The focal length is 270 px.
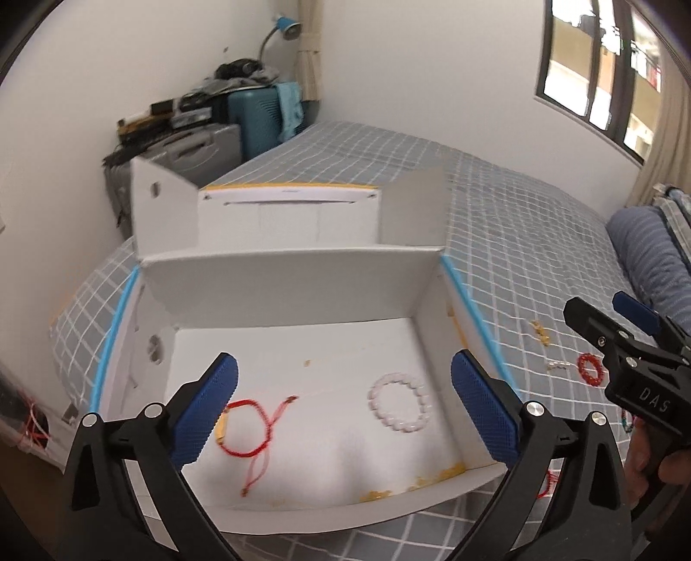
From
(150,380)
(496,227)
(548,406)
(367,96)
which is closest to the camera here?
(150,380)

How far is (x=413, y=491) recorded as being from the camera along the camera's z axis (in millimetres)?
196

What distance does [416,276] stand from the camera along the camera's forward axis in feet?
0.998

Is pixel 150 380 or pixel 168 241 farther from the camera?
pixel 168 241

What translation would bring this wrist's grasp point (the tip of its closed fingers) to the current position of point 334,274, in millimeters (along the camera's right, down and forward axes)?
(-9, -44, 151)

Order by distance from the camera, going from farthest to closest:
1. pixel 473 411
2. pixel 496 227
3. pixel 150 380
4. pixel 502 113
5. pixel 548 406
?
pixel 502 113 → pixel 496 227 → pixel 548 406 → pixel 150 380 → pixel 473 411

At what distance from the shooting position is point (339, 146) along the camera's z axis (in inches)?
36.74

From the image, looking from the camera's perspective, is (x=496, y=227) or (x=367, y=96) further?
(x=367, y=96)

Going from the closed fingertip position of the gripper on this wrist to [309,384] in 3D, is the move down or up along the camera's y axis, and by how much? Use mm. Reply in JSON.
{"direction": "down", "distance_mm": 79}

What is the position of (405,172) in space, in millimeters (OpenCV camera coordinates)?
(212, -378, 838)

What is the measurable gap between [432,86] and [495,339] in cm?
107.7

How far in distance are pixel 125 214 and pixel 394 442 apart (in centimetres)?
85.2

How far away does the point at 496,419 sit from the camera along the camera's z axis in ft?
0.222

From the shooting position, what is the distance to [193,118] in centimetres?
64.0

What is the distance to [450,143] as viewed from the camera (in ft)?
3.288

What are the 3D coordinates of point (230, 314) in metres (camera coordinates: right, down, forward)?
(-0.137, 0.038, 0.299)

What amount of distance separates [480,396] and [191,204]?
0.467 metres

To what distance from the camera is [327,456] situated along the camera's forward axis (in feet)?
0.738

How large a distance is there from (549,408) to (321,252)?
0.376 m

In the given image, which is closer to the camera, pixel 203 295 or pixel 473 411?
pixel 473 411

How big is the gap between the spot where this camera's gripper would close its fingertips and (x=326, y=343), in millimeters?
195

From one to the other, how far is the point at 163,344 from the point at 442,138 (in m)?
1.229

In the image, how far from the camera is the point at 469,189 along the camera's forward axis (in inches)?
31.54

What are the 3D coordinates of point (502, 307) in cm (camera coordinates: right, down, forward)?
(27.9, 4.3, 40.5)

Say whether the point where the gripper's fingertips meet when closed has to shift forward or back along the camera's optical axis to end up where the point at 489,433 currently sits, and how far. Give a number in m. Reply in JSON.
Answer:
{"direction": "back", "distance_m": 0.060}

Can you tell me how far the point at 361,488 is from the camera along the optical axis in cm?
20.3

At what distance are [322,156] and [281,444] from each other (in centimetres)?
89.5
